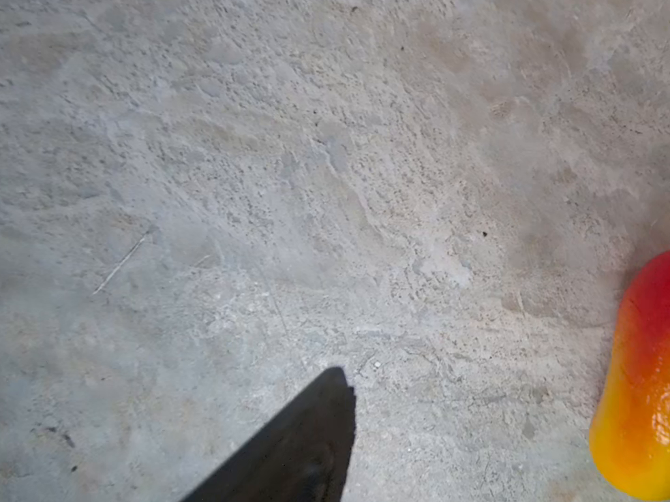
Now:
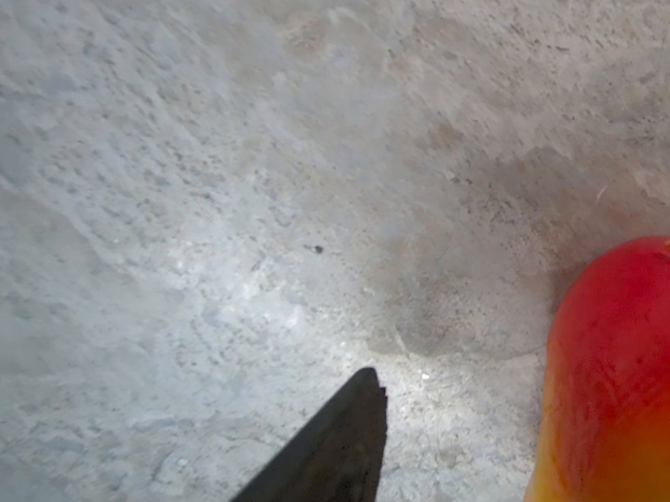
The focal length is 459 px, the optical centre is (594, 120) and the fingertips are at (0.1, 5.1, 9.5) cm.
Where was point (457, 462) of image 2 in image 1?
[543, 400]
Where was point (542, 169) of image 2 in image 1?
[620, 203]
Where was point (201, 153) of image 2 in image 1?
[434, 167]
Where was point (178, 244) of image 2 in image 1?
[410, 219]
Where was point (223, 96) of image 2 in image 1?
[452, 137]
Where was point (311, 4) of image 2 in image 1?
[507, 93]
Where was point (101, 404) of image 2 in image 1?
[342, 314]
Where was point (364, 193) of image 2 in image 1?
[516, 203]
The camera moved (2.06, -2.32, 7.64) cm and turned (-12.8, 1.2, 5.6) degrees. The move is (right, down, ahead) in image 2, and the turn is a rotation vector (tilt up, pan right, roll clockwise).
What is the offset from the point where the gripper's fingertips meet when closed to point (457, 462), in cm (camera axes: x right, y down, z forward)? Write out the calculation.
Match in image 1: (543, 400)
Lens distortion: small
Without the rotation = (543, 400) rotated by (12.8, -1.2, -5.6) degrees = (559, 278)
Disparity in y = 278 - 462 = -184 px
Pixels from centre = 278 - 120 = 158 px
Depth = (focal length * move down - pixels from centre * move ahead) / disparity = (459 * (-2.32) - 158 * 7.64) / (-184) = (-1064.88 - 1207.12) / (-184) = -2272 / (-184) = 12.3 cm
Right of the camera: about -3.7 cm
Down from the camera: about 8.5 cm
From the fingertips = (right, down, depth) - fingertips = (-3.7, 8.5, 12.3) - (0.1, 5.1, 9.5) = (-3.8, 3.4, 2.8) cm
Between the fingers? no
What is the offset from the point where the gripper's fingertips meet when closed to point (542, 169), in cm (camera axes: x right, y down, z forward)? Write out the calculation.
Match in image 1: (620, 203)
Lens distortion: small, but non-square pixels can throw off triangulation
Depth by eye: about 11.6 cm
Right of the camera = (x - centre x) * depth / focal length = (542 - 594) * 11.6 / 459 = -1.3 cm
Down from the camera = (y - centre y) * depth / focal length = (169 - 120) * 11.6 / 459 = 1.2 cm
From the fingertips = (right, down, depth) - fingertips = (-1.3, 1.2, 11.6) - (0.1, 5.1, 9.5) = (-1.4, -3.9, 2.1) cm
Between the fingers? no
